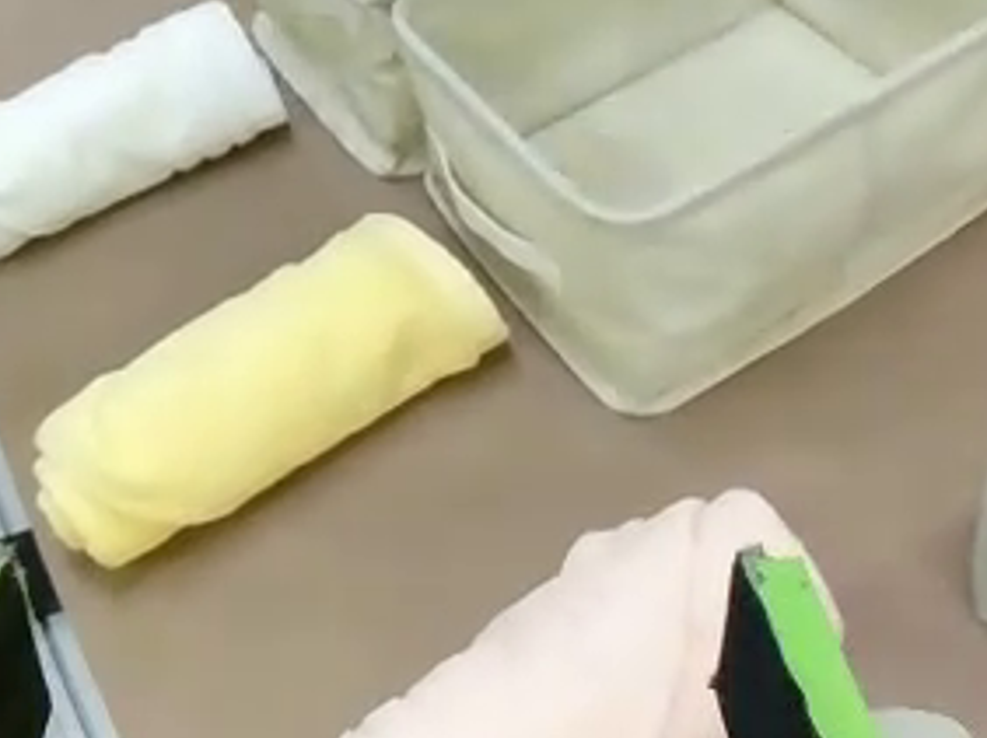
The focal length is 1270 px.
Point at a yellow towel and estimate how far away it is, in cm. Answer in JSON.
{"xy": [278, 375], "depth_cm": 57.3}
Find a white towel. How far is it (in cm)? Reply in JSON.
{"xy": [169, 99], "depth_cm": 74.3}
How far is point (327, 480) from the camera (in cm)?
60.9
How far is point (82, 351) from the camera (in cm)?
69.9
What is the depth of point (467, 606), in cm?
54.7
